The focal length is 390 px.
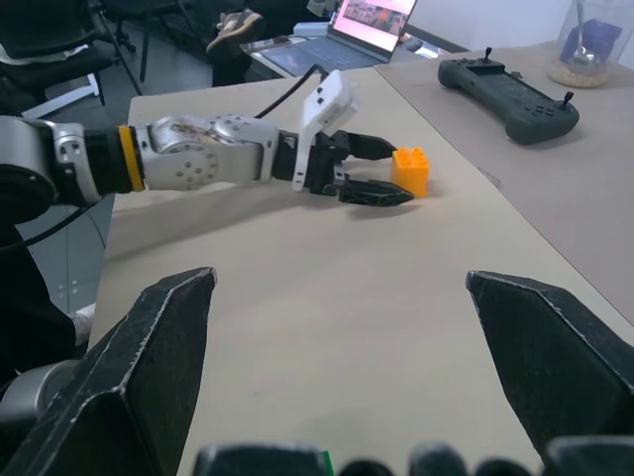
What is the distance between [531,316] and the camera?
77 millimetres

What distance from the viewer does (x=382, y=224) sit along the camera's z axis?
0.373m

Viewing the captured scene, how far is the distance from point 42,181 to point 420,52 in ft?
3.391

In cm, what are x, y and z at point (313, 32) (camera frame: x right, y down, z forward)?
(0.1, -60.8, 115.4)

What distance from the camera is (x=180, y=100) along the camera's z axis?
58.0 cm

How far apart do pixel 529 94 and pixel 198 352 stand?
22.27 inches

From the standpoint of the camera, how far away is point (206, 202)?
404mm

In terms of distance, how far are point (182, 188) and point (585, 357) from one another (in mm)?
340

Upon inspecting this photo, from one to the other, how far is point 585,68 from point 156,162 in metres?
0.611

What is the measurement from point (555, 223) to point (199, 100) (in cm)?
48.5

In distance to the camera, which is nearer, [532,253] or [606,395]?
[606,395]

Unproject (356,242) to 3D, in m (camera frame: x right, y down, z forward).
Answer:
(0.039, 0.004, 0.357)

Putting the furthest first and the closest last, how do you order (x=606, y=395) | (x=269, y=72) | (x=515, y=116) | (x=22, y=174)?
1. (x=269, y=72)
2. (x=515, y=116)
3. (x=22, y=174)
4. (x=606, y=395)

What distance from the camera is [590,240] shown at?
0.351 m

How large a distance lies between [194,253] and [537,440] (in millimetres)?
317

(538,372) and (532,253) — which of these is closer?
(538,372)

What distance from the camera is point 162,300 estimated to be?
7.4cm

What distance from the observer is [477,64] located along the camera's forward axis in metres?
0.572

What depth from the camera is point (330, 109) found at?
0.336 meters

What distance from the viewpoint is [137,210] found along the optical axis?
0.396 meters

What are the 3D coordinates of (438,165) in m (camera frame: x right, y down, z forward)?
(0.141, -0.083, 0.443)

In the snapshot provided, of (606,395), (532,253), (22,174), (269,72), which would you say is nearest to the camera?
(606,395)
